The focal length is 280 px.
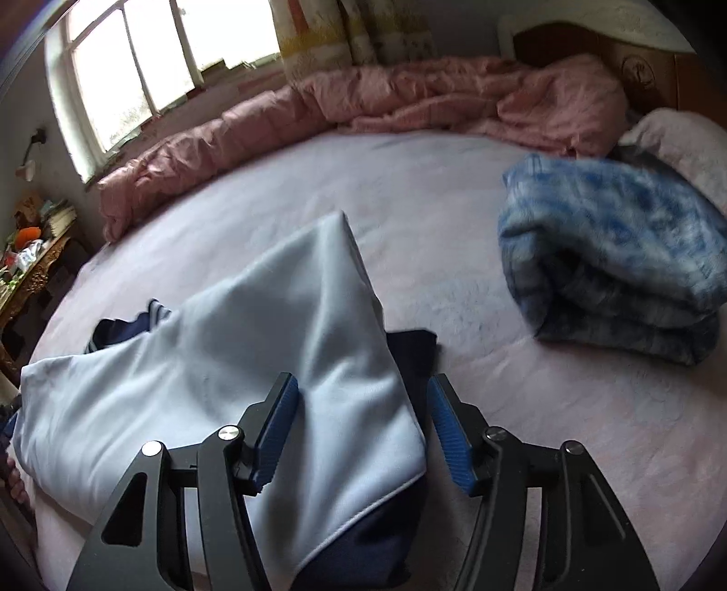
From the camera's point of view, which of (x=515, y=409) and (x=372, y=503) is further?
(x=515, y=409)

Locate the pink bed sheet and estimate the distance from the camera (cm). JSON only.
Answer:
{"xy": [432, 218], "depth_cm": 27.3}

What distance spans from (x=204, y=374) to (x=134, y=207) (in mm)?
955

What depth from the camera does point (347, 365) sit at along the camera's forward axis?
0.114m

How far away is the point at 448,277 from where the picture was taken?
0.685 feet

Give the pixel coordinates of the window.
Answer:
(159, 59)

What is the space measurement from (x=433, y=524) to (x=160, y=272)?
1.532ft

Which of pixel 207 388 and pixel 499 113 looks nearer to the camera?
pixel 207 388

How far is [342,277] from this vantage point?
13.0cm

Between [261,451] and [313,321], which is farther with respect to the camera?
[313,321]

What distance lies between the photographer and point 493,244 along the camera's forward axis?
0.224 m

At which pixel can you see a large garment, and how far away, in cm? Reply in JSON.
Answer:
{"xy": [255, 364], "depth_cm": 13.6}

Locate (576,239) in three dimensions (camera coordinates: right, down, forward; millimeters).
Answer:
(113, -35, 112)

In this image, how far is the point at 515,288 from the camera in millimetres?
144

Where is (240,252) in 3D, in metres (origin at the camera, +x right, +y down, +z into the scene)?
(-0.153, -0.068, 0.325)

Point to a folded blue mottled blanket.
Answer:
[614,264]

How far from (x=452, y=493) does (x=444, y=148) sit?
49.0 centimetres

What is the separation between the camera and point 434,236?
0.251 meters

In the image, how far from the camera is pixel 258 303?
140mm

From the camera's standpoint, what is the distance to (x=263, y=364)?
0.443ft

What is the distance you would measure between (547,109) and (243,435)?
63.7 centimetres

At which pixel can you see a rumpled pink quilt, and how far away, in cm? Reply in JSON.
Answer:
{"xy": [364, 100], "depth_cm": 58.4}
